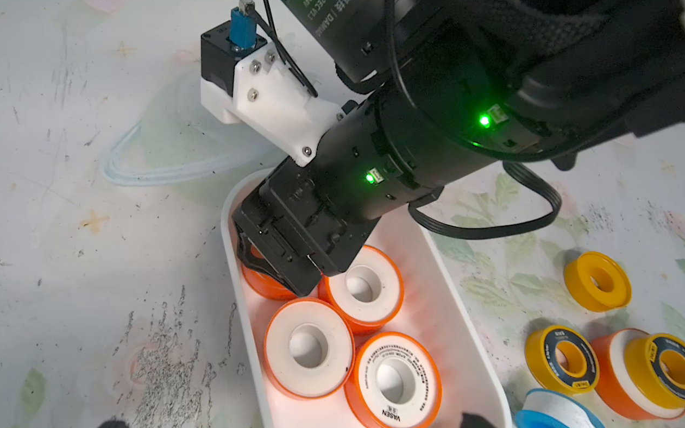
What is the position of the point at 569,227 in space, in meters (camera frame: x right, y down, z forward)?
(0.251, 0.015, 0.453)

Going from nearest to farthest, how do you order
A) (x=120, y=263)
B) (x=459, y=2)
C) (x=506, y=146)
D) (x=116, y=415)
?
(x=459, y=2) < (x=506, y=146) < (x=116, y=415) < (x=120, y=263)

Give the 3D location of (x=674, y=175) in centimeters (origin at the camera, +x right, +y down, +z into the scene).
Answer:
(42.9, -4.9, 54.9)

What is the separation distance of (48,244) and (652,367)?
0.521 m

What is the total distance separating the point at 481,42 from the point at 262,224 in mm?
133

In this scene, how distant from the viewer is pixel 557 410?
296 mm

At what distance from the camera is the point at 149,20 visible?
43.7cm

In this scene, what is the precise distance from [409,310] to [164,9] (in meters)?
0.459

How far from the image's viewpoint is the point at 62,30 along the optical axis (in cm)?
39.4

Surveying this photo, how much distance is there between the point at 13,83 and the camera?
1.136 ft

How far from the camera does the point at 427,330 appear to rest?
32.1cm

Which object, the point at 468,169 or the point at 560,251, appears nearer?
the point at 468,169

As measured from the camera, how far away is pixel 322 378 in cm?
27.5

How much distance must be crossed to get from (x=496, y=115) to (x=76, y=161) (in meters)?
0.369

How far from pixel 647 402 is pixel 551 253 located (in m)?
0.140

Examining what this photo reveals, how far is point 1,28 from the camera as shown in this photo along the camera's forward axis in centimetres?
37.4

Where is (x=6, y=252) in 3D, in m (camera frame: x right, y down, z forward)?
(-0.286, 0.030, 0.273)

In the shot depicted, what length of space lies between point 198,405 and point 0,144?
0.998ft

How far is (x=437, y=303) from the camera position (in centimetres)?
30.7

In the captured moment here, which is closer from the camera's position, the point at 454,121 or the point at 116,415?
the point at 454,121

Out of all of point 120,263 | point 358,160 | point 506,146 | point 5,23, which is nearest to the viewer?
point 506,146

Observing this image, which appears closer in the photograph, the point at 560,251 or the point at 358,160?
the point at 358,160

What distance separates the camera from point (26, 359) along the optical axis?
0.245 meters
